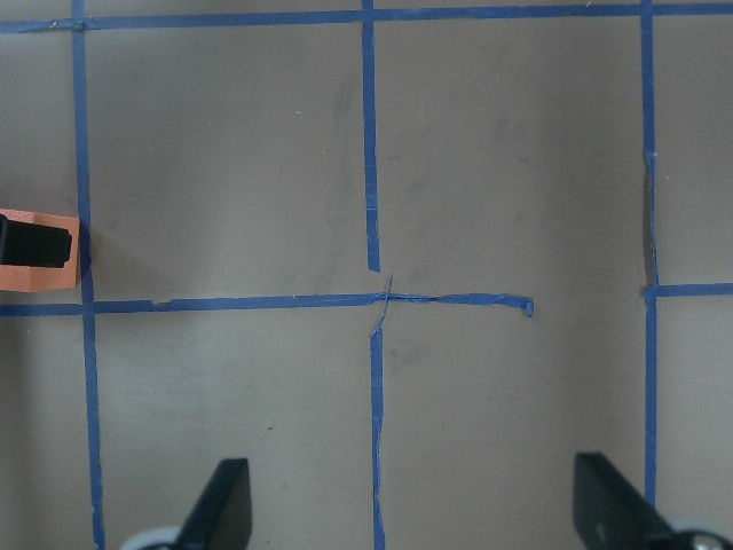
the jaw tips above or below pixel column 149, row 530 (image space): above
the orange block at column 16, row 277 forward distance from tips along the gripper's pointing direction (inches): 8.7
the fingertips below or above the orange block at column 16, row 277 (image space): below
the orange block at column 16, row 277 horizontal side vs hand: left
